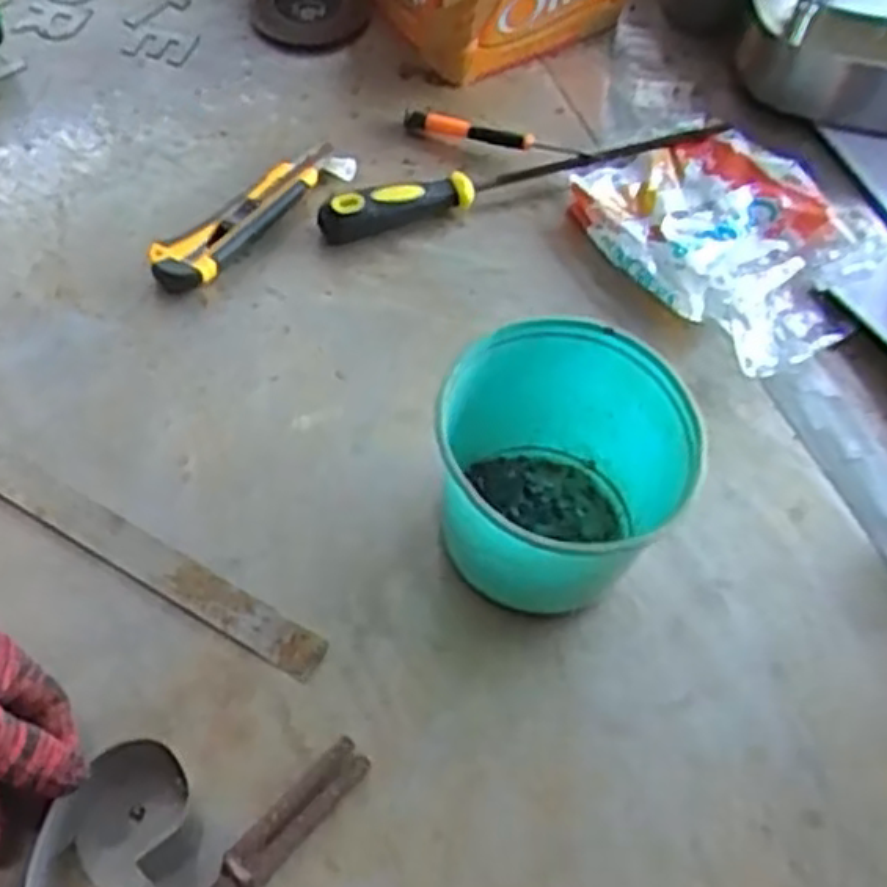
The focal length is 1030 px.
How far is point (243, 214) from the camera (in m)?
0.697
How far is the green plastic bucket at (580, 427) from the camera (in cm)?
54.1
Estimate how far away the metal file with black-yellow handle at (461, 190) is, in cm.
72.9
